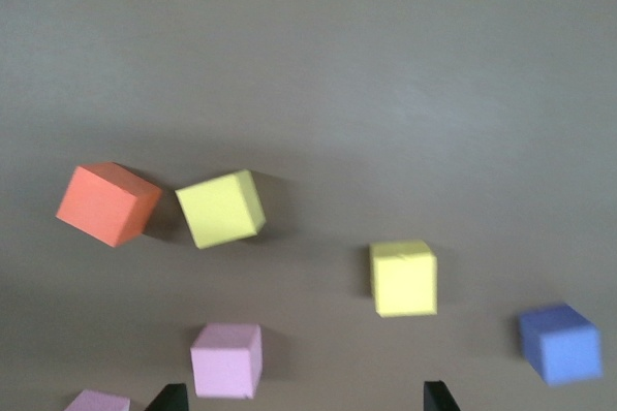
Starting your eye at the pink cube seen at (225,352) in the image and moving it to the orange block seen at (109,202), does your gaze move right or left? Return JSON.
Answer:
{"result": "left"}
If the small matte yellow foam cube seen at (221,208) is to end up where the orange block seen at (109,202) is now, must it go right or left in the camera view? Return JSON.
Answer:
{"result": "left"}
